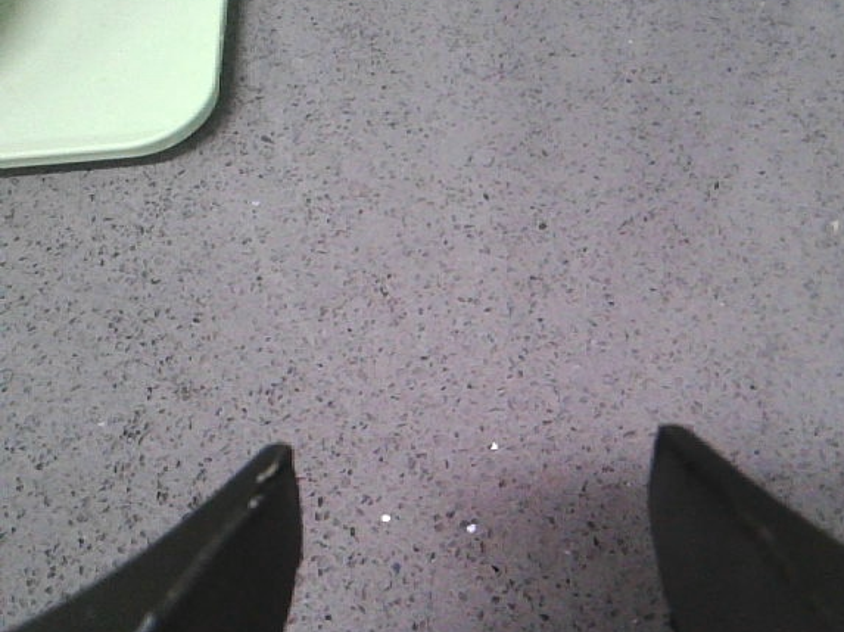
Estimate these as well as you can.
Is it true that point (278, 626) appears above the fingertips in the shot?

No.

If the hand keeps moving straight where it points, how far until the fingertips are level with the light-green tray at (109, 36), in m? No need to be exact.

0.27 m.

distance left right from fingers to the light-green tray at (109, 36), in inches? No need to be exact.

Left by 7 in.

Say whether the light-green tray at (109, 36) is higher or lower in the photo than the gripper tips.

Higher.

